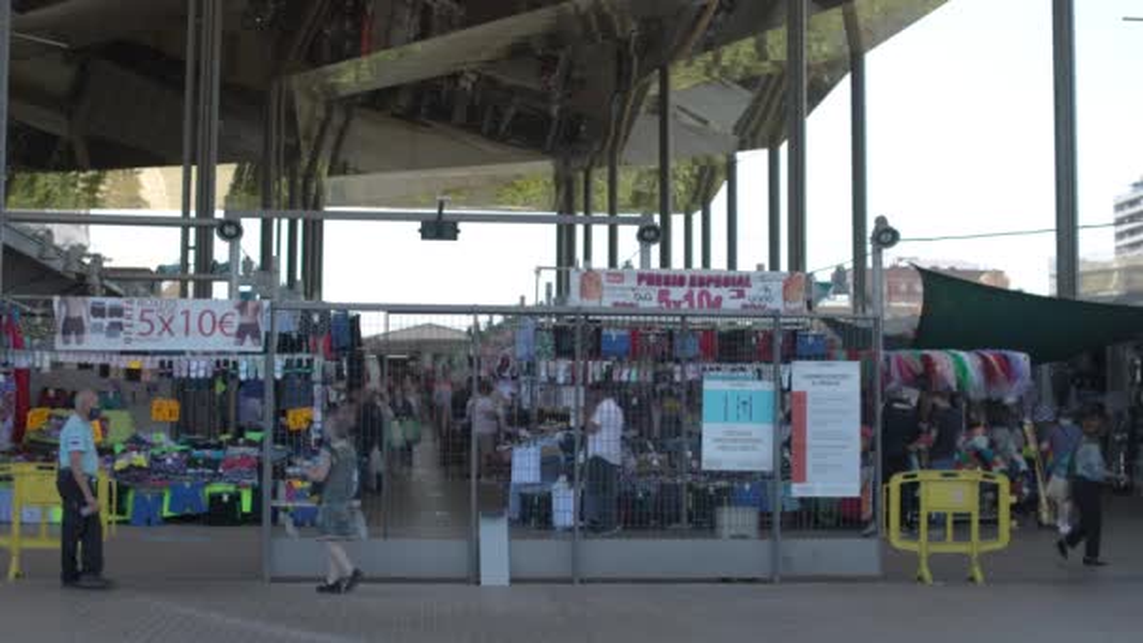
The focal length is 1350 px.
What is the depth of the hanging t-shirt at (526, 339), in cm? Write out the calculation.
Opposite edges: (526, 317), (524, 361)
Real span ≈ 39.6 cm
Span in pixels = sqrt((526 - 524)^2 + (361 - 317)^2) = 44 px
Distance from the camera = focal length * real span / span in pixels = 1350 * 39.6 / 44 = 1215.0 cm
